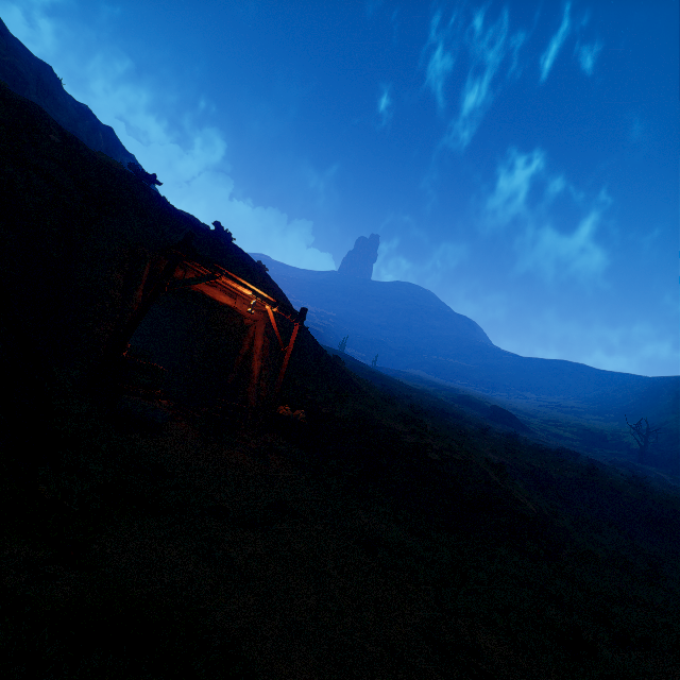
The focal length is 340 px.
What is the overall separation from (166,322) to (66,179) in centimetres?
1149

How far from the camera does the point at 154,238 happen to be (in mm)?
11156

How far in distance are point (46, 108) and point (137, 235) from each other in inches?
1213

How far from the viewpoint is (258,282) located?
54.1 ft

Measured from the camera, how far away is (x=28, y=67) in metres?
28.0

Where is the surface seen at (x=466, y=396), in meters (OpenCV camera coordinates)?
(23.04, 10.31, 61.69)

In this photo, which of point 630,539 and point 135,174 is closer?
point 135,174

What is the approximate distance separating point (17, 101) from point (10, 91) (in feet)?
1.28

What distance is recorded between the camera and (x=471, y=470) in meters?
11.3

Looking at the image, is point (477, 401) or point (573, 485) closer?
point (573, 485)

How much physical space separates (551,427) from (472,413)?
67.2 feet

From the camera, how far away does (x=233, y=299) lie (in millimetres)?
12977

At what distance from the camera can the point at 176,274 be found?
37.3 feet

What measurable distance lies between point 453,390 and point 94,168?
226 ft

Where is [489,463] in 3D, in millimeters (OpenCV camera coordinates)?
(6565, 5444, 14953)

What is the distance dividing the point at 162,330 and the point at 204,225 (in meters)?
7.81

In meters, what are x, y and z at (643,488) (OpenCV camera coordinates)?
(20.90, 10.21, 23.42)

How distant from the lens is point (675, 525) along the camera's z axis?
683 inches

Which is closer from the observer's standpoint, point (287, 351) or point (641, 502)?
point (287, 351)

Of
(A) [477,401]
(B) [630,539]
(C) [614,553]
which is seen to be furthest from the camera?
(A) [477,401]

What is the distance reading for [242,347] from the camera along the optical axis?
13930 millimetres

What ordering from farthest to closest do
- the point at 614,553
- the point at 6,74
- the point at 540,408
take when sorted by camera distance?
the point at 540,408 → the point at 6,74 → the point at 614,553

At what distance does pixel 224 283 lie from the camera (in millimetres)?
12016
